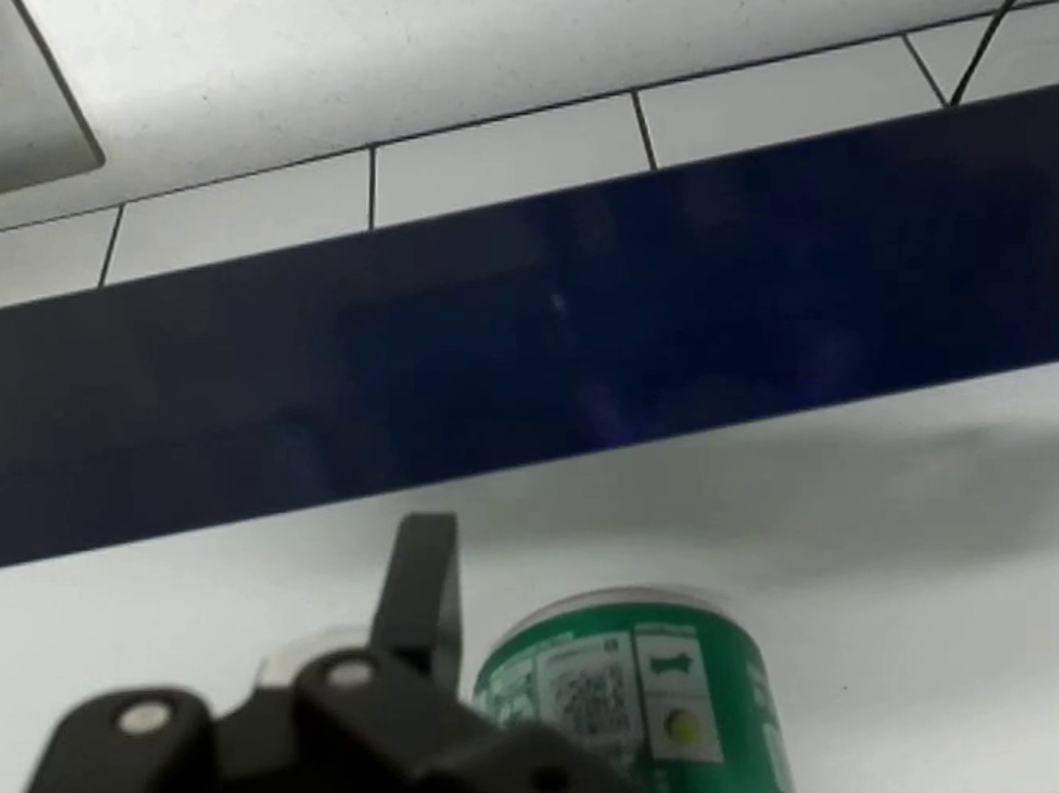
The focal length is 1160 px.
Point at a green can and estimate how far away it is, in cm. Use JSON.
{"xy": [629, 667], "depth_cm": 19.9}
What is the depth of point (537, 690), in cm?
20.2
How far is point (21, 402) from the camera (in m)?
0.22
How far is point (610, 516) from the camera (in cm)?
19.7
